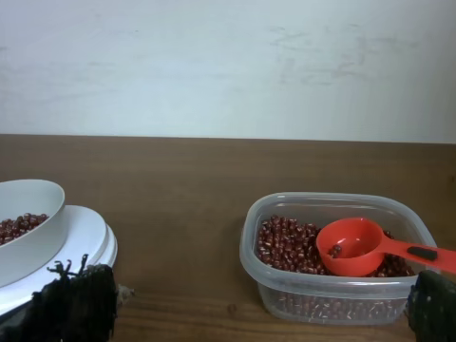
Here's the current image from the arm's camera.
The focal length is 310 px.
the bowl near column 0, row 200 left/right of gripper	left
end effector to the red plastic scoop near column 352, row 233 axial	17 centimetres
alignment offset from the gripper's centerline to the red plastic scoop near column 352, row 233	8 centimetres to the right, then 11 centimetres down
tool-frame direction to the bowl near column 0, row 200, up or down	down
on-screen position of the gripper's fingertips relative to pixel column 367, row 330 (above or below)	above
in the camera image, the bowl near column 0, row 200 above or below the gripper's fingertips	above
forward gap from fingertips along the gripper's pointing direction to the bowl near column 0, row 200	20 centimetres
